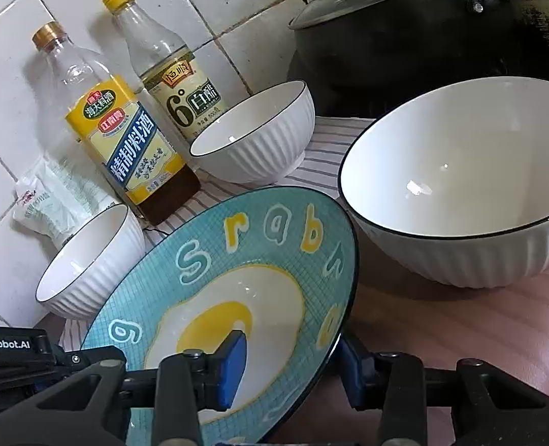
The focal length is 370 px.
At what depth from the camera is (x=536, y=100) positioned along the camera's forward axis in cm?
14.5

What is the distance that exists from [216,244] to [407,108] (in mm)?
158

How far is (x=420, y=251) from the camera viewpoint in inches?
4.64

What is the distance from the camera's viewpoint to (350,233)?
173mm

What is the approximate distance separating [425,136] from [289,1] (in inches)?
16.28

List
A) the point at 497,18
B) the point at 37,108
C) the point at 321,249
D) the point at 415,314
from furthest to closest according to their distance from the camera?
the point at 37,108
the point at 497,18
the point at 321,249
the point at 415,314

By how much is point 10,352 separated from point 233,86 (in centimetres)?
42.7

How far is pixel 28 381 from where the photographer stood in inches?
5.95

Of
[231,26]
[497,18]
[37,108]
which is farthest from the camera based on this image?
[231,26]

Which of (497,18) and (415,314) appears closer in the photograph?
(415,314)

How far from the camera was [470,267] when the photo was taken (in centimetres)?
11.3

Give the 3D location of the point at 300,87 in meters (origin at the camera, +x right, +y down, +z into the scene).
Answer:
(0.023, -0.124, 0.328)

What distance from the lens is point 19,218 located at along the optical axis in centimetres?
37.2

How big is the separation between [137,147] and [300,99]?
186mm

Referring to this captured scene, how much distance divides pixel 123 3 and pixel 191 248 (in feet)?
0.965

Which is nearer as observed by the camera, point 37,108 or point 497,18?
point 497,18

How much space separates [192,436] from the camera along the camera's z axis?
58 mm

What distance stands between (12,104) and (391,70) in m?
0.414

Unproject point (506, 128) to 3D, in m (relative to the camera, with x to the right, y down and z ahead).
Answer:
(0.116, -0.051, 0.162)

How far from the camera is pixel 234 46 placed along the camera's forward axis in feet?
1.538

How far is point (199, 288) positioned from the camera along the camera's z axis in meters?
0.254

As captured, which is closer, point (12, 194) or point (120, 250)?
point (120, 250)

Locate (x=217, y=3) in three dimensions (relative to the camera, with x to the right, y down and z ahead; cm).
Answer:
(-7.7, -29.5, 44.0)
